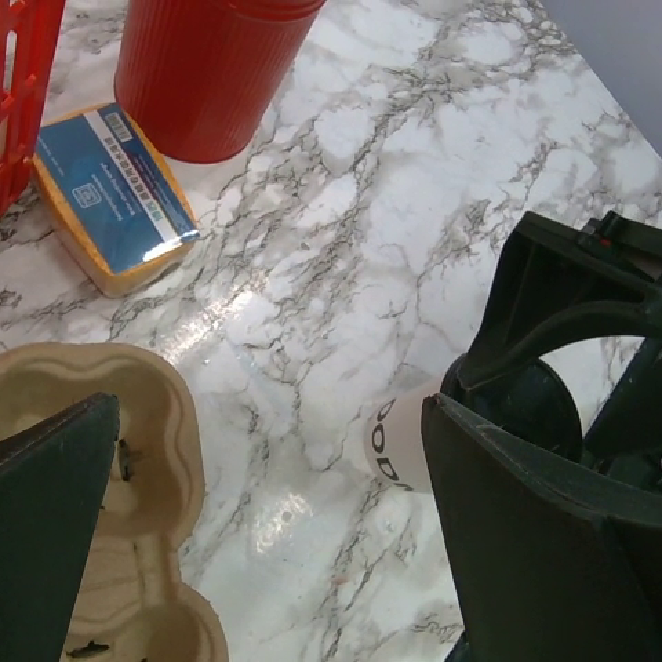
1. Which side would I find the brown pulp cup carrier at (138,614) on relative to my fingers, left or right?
left
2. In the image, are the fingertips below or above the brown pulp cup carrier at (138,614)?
above
